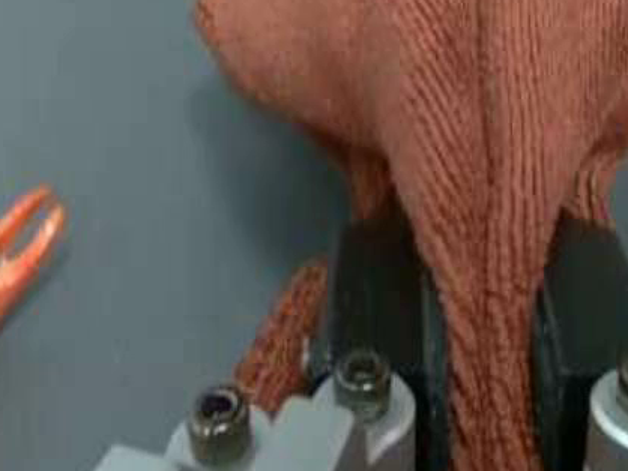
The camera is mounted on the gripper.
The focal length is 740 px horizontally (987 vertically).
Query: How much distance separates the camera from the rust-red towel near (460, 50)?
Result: 118 mm
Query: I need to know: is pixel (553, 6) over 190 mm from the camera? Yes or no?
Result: no
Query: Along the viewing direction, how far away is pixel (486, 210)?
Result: 112 mm
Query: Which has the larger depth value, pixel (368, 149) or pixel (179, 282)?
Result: pixel (179, 282)
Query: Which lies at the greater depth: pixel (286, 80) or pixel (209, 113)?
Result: pixel (209, 113)
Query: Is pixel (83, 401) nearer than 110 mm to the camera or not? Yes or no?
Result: no
